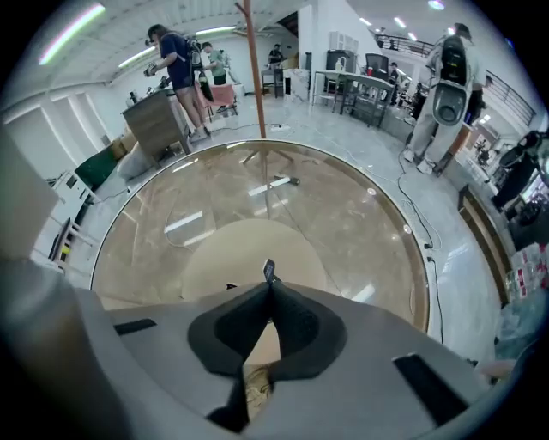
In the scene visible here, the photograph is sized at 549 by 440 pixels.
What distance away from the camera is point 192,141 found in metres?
1.402

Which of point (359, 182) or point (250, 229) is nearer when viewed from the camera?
point (359, 182)

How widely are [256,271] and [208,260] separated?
0.163 m

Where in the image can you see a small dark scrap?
(268, 271)

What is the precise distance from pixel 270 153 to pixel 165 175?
282 millimetres

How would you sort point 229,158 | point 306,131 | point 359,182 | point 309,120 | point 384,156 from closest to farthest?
point 359,182 → point 229,158 → point 384,156 → point 306,131 → point 309,120

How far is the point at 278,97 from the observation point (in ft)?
9.927

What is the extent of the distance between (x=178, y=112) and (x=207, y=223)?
5.328ft

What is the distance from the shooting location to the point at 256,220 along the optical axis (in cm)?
46.1

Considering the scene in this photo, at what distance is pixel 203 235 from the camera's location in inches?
16.52

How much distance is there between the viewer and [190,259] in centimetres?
38.7

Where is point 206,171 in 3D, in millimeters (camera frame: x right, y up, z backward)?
(-186, 123, -325)

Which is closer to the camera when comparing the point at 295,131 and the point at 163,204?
the point at 163,204

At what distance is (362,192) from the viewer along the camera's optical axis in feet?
0.693

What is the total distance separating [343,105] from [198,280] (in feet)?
9.848

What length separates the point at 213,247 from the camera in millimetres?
412

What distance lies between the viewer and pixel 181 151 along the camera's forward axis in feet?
4.223

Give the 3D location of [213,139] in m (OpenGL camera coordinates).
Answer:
(-0.755, 0.956, -1.402)
